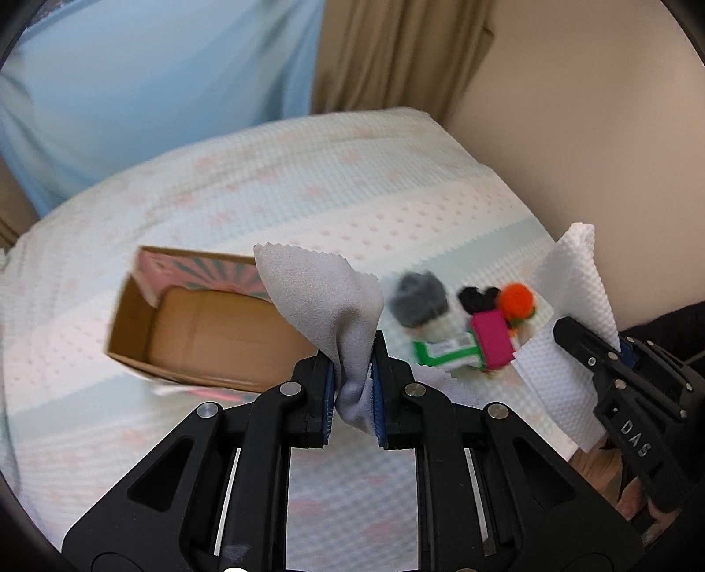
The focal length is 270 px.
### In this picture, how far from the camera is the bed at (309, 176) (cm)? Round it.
57 cm.

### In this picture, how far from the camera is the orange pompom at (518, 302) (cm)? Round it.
42 cm.

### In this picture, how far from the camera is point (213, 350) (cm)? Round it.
36 cm.

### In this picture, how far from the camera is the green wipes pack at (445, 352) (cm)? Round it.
38 cm.

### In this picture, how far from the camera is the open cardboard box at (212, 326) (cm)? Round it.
38 cm.

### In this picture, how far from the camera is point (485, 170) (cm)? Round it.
72 cm.

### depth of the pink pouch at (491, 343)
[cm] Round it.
39 cm.

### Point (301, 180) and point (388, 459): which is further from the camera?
Point (301, 180).

